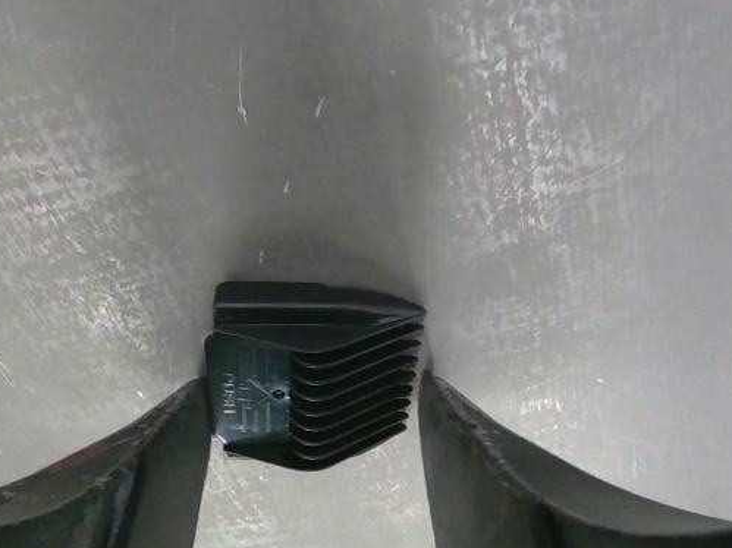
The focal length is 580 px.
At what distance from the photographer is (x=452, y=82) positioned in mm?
113

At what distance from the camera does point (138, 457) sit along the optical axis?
8.7 centimetres

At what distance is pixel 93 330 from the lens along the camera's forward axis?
135 mm

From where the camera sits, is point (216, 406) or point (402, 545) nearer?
point (216, 406)

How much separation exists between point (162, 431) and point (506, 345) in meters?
0.085

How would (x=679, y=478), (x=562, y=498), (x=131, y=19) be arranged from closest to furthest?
(x=562, y=498) < (x=131, y=19) < (x=679, y=478)

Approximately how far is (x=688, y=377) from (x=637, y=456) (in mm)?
30

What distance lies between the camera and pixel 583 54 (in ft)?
0.367

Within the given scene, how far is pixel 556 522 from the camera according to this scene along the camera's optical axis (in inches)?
2.49

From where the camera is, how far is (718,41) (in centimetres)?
11.2

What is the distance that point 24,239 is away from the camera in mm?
122

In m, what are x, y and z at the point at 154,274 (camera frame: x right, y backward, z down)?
(-0.048, -0.129, 0.000)

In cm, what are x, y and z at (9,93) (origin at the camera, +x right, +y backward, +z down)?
(-6.8, -10.7, -3.5)

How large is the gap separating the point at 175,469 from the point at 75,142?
68mm

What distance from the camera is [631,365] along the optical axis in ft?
0.495

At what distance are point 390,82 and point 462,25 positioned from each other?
0.016m

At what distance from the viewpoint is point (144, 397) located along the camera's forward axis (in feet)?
0.482

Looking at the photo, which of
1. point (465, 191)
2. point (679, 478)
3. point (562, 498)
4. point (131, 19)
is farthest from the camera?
point (679, 478)

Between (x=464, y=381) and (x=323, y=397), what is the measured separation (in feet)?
0.131

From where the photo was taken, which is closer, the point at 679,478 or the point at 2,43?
the point at 2,43

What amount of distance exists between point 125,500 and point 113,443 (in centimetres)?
1.9

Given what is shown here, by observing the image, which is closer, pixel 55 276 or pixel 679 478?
pixel 55 276

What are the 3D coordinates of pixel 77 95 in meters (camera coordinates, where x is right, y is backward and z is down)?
(-0.055, -0.108, -0.034)
